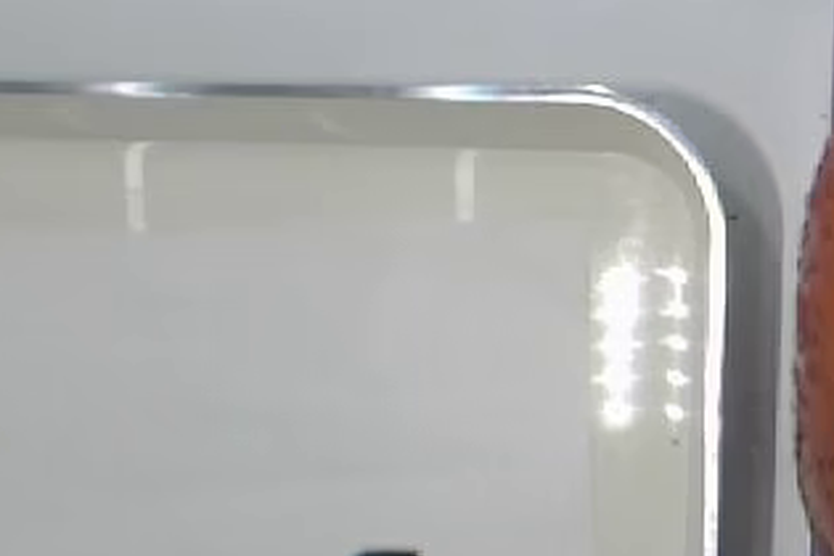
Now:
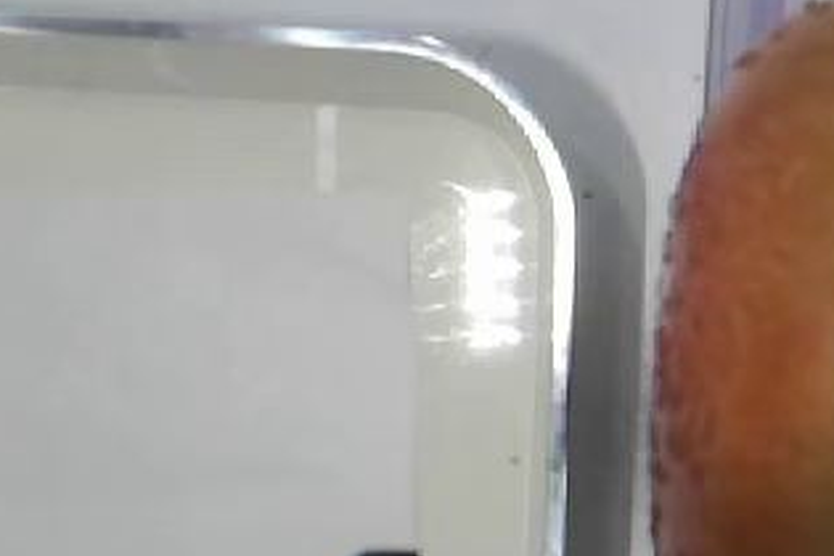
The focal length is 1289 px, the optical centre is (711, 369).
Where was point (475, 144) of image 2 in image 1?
[640, 177]
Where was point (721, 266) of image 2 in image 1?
out of view
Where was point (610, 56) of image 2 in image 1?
[751, 102]
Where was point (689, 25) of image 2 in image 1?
[817, 73]
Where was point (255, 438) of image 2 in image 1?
[462, 427]
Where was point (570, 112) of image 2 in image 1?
[719, 149]
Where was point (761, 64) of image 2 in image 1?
out of view
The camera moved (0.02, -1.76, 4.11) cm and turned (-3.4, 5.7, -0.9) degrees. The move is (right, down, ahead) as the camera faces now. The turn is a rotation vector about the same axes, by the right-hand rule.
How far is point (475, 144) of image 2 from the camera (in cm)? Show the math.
Same point in image 1: (640, 177)
Lens distortion: small
Without the rotation = (640, 177) rotated by (3.4, -5.7, 0.9) degrees = (512, 93)
Parallax in y = 93 - 144 = -51 px
Pixels from centre = 93 - 369 = -276 px
Depth = (focal length * move down - pixels from centre * move ahead) / parallax = (1289 * (-1.76) - (-276) * 4.11) / (-51) = (-2268.64 - (-1134.36)) / (-51) = -1134.28 / (-51) = 22.2 cm
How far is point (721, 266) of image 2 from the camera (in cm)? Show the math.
Same point in image 1: out of view, so can't triangulate
Depth: about 13.0 cm
